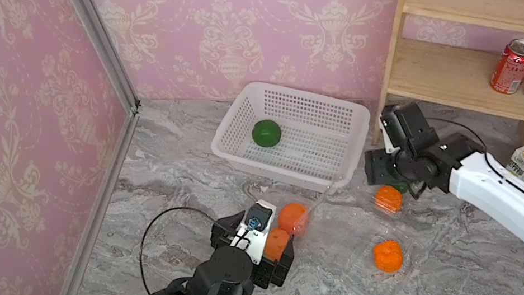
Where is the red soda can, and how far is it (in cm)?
(510, 69), 88.5 cm
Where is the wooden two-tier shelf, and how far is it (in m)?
(500, 2), 0.802 m
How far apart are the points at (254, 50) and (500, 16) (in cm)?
61.5
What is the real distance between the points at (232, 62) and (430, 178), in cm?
72.8
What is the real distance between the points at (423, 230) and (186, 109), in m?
0.735
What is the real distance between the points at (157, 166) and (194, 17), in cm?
39.6
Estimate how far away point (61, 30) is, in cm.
92.1
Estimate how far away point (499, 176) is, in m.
0.550
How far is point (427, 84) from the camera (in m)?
0.972
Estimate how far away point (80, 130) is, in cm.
101.2
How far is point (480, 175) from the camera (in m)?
0.557
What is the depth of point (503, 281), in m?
0.898
